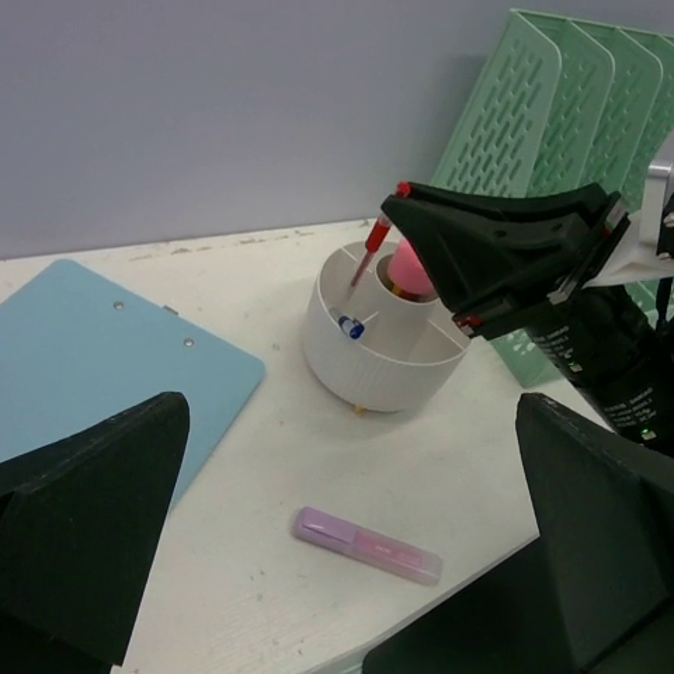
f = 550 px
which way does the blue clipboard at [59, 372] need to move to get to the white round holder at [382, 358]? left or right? Right.
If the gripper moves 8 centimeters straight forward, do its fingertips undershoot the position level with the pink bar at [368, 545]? No.
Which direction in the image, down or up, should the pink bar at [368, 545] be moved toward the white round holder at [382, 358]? Up.
